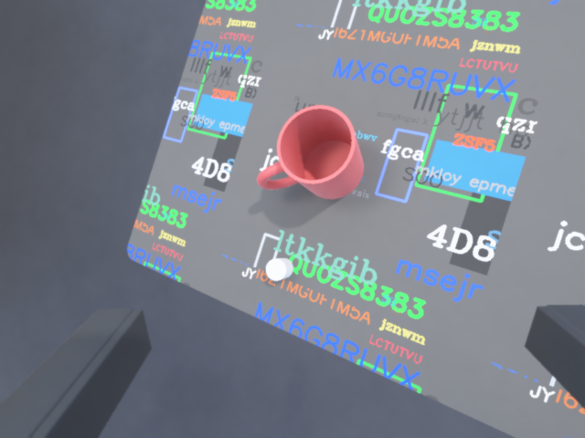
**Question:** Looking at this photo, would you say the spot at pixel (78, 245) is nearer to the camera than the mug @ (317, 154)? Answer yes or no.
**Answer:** No

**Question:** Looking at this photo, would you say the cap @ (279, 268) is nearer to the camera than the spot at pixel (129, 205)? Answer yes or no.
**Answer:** Yes

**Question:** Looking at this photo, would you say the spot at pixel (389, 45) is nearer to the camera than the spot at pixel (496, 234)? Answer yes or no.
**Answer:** No

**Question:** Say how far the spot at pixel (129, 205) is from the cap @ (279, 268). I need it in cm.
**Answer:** 25.0

